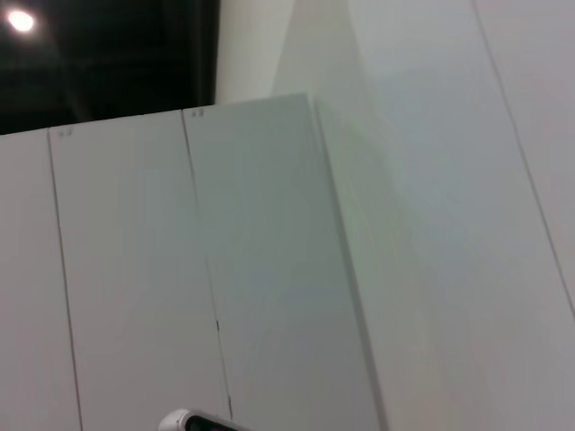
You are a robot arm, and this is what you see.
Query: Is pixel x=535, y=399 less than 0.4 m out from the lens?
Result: nope
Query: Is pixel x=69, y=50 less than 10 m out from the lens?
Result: yep
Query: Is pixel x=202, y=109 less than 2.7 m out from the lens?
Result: yep
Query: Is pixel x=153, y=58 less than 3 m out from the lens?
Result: nope
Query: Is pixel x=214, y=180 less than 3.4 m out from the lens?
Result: yep
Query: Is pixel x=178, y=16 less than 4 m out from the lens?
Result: nope
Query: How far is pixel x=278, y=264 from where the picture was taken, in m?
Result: Pixel x=278, y=264 appears at a camera distance of 1.5 m.
